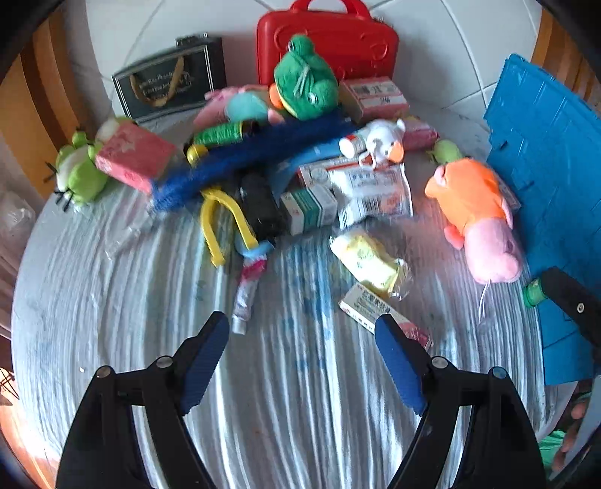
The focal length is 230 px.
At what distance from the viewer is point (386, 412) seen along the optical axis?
180 millimetres

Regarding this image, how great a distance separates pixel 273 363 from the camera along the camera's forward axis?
0.201 m

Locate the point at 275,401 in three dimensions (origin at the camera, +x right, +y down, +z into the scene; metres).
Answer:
(-0.023, 0.139, 0.182)

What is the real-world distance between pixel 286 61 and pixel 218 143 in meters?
0.150

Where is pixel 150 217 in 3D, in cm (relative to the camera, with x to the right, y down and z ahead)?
(-20.9, -4.7, 27.3)

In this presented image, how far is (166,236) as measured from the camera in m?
0.262

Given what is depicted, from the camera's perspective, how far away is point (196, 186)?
25.5cm

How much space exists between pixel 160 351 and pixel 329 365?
0.572 feet

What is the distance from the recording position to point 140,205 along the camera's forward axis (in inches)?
11.35

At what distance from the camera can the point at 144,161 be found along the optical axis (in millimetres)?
255

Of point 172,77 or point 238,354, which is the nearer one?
point 238,354

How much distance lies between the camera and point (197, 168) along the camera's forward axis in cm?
25.9

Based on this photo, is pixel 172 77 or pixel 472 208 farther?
pixel 172 77

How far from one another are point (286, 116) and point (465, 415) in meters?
0.458

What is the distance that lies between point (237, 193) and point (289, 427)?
271mm

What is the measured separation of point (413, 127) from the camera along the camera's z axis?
0.341 m

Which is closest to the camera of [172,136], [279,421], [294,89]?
[279,421]
